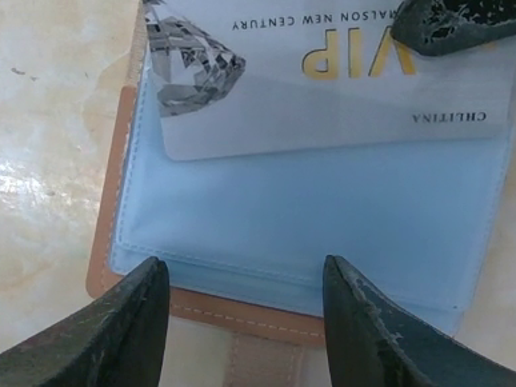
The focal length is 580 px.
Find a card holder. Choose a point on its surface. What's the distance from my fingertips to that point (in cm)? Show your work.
Where the fingertips would meet: at (245, 270), depth ≈ 14.9 cm
Card holder: at (242, 219), depth ≈ 14.6 cm
Ahead = object depth − fingertip depth = 14.6 − 14.9 = -0.3 cm
Right of the fingertips ≈ -0.1 cm
Down from the fingertips ≈ -1.3 cm
Total distance = √(ahead² + right² + down²) = √((-0.3)² + (-0.1)² + (-1.3)²) = 1.3 cm
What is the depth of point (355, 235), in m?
0.149
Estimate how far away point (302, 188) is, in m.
0.146
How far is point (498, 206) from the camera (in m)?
0.161
